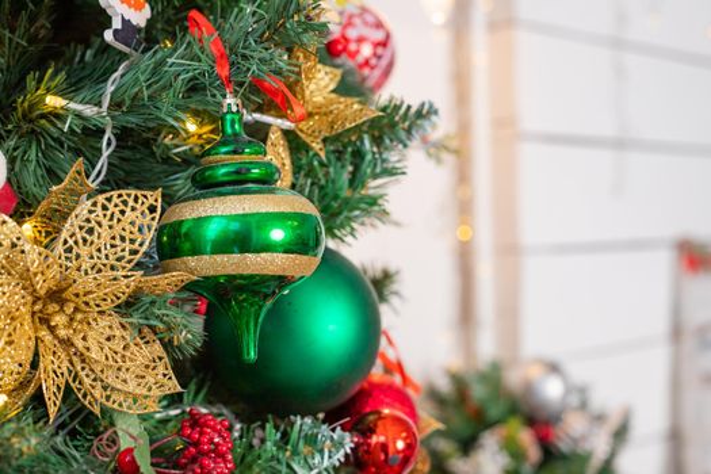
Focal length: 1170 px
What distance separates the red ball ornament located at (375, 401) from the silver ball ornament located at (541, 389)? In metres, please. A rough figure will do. 0.58 metres
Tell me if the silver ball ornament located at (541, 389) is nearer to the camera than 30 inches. no
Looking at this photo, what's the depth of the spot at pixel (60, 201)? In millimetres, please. 568 millimetres
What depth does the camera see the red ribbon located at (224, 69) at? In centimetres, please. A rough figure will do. 56 centimetres
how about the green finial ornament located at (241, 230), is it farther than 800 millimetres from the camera no
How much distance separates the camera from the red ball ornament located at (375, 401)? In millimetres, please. 707 millimetres
